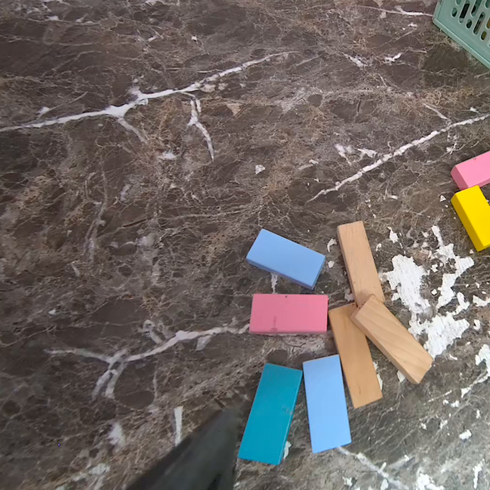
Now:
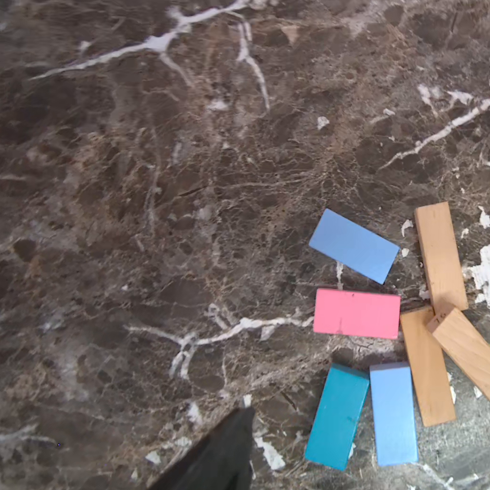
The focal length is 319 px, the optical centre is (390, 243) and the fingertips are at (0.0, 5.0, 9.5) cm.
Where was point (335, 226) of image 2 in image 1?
[270, 240]
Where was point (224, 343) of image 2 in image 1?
[157, 357]
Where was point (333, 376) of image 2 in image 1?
[267, 371]
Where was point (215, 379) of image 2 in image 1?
[144, 394]
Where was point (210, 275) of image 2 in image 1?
[147, 294]
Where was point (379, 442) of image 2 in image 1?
[313, 435]
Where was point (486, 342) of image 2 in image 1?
[403, 327]
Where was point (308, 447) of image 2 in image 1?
[241, 451]
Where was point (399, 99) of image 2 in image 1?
[321, 153]
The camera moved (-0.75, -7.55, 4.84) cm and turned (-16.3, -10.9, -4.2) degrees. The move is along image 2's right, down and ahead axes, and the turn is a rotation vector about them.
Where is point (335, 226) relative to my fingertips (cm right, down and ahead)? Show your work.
Match in image 1: (270, 240)
Lens distortion: small
Corrected for the turn = (270, 240) rotated by (16.3, 10.9, 4.2) degrees = (336, 142)
Parallax in y = 142 - 226 = -84 px
Pixels from centre = 142 - 243 = -101 px
Depth = (focal length * move down - pixels from centre * move ahead) / parallax = (319 * (-7.55) - (-101) * 4.84) / (-84) = (-2408.45 - (-488.84)) / (-84) = -1919.61 / (-84) = 22.9 cm
Right of the camera = (x - centre x) * depth / focal length = (335 - 390) * 22.9 / 319 = -3.9 cm
Down from the camera = (y - centre y) * depth / focal length = (226 - 243) * 22.9 / 319 = -1.2 cm
Offset = (right, down, depth) - fingertips = (-3.9, -1.2, 22.9) - (0.0, 5.0, 9.5) = (-3.9, -6.2, 13.4) cm
Between the fingers? no
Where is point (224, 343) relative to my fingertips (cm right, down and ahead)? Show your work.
Match in image 1: (157, 357)
Lens distortion: small
Corrected for the turn = (157, 357) rotated by (16.3, 10.9, 4.2) degrees = (245, 243)
Parallax in y = 243 - 343 = -100 px
Pixels from centre = 243 - 243 = 0 px
Depth = (focal length * move down - pixels from centre * move ahead) / parallax = (319 * (-7.55) - 0 * 4.84) / (-100) = (-2408.45 - 0) / (-100) = -2408.45 / (-100) = 24.1 cm
Right of the camera ≈ -12.5 cm
Down from the camera ≈ 7.1 cm
Offset = (right, down, depth) - fingertips = (-12.5, 7.1, 24.1) - (0.0, 5.0, 9.5) = (-12.5, 2.1, 14.6) cm
Between the fingers? no
